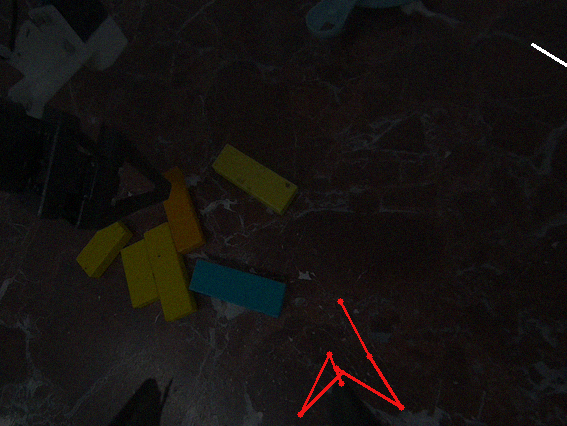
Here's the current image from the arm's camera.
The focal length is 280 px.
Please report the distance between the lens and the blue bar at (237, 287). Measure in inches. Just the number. 10.2
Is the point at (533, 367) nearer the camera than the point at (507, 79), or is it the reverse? point at (533, 367)
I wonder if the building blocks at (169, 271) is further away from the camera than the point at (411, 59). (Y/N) N
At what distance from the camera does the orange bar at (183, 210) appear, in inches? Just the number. 11.3
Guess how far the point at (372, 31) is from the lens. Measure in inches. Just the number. 13.2
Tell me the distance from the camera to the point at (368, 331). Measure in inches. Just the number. 10.0
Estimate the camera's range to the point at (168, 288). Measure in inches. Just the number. 10.5
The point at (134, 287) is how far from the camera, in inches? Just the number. 10.6
